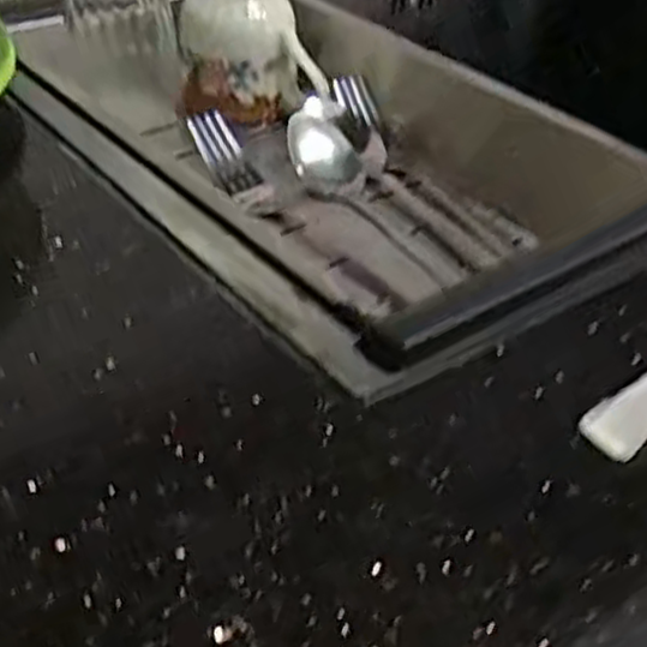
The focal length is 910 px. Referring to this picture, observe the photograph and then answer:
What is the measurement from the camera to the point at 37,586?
0.751 ft

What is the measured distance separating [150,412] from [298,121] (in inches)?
9.96

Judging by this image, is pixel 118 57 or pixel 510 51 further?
pixel 510 51

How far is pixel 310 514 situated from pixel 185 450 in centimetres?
4.4

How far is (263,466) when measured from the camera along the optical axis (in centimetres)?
26.7

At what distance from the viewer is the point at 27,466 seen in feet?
0.857

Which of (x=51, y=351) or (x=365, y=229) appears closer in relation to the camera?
(x=51, y=351)

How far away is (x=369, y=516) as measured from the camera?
255 mm

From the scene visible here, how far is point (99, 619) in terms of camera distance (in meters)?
0.222

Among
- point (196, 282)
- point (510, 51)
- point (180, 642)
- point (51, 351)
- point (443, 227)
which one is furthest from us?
point (510, 51)

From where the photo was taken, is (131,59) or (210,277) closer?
(210,277)

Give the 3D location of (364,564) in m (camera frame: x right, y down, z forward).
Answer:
(0.011, 0.065, 0.242)

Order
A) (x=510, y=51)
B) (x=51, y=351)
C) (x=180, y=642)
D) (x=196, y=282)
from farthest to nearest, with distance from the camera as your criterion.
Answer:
(x=510, y=51) → (x=196, y=282) → (x=51, y=351) → (x=180, y=642)

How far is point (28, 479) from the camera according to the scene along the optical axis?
10.11 inches

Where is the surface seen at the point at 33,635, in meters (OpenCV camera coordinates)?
(-0.071, 0.076, 0.218)

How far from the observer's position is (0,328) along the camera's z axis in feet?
1.020

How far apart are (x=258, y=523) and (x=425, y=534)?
4.7 centimetres

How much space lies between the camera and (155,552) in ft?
0.784

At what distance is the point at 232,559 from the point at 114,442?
57 mm

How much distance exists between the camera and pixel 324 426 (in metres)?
0.281

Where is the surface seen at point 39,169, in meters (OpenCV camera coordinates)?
(-0.122, -0.066, 0.393)

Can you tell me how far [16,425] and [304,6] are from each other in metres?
0.375

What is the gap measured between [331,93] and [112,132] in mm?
158
